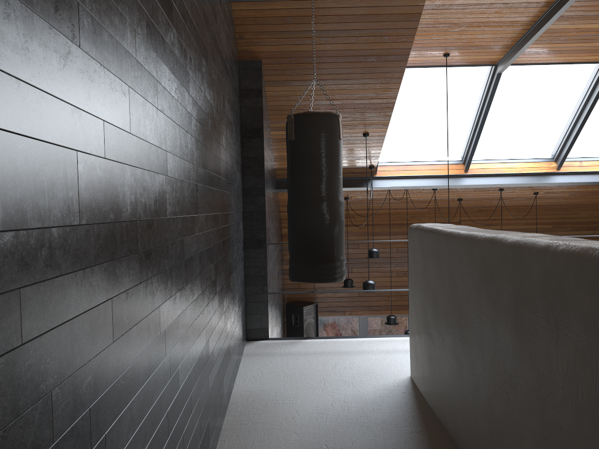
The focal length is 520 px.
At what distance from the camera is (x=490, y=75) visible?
626 cm

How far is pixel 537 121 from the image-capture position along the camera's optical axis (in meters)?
6.94

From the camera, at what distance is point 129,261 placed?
1.28 metres

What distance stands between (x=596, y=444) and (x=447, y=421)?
1523 mm

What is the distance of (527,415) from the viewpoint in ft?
5.91

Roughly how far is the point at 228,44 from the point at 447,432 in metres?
3.00

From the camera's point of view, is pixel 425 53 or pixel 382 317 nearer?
pixel 425 53

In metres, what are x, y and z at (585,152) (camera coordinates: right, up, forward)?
(4.08, 1.01, 7.40)

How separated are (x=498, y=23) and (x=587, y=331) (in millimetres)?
4465

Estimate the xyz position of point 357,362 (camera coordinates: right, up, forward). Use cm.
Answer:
(46, -111, 413)

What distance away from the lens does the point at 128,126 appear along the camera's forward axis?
1.30 meters

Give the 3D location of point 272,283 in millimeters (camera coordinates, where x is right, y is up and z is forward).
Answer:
(-298, -677, 5808)

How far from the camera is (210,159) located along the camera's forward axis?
2.77m

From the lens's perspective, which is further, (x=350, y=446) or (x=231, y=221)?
(x=231, y=221)

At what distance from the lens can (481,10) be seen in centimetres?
480

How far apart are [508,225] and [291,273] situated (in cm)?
662

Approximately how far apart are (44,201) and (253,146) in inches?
161

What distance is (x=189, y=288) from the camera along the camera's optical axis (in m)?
2.06

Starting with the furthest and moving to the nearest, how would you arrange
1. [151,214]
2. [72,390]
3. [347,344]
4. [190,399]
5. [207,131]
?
[347,344]
[207,131]
[190,399]
[151,214]
[72,390]

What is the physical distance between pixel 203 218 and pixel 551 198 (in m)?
7.34

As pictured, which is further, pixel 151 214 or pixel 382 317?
pixel 382 317

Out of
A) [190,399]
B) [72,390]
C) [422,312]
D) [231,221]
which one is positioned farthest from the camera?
[231,221]

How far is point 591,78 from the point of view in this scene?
641cm
